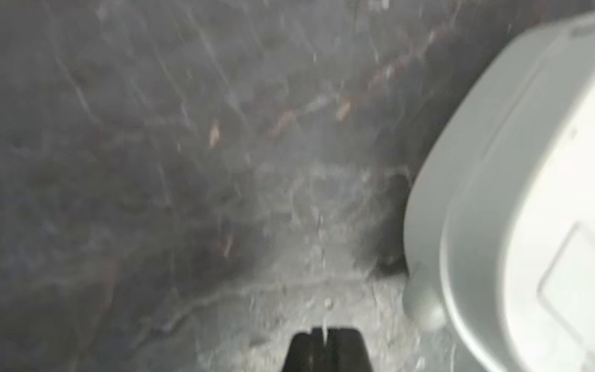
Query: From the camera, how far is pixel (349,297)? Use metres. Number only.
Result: 0.133
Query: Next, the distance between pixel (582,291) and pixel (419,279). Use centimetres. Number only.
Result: 3.5
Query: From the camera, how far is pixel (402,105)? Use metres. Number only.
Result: 0.129
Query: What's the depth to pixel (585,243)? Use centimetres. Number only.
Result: 10.9
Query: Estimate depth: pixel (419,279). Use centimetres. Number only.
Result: 12.7
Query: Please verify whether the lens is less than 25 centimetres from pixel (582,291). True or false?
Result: true
